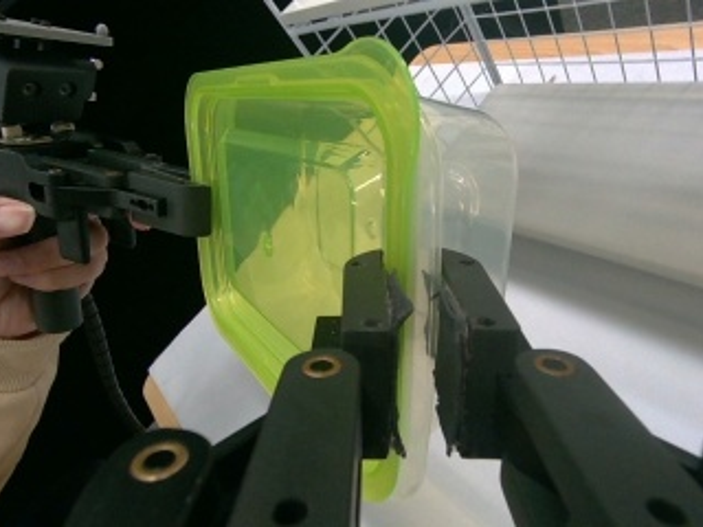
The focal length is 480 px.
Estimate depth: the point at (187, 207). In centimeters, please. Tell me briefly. About 23.1 cm from the camera.
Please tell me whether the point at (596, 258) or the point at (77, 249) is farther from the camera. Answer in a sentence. It would be the point at (596, 258).
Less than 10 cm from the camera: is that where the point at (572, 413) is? yep
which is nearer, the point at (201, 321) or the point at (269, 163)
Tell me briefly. The point at (269, 163), by the look of it.
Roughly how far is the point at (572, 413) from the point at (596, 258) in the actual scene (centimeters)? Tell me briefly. Roughly 28.9 cm in a straight line.
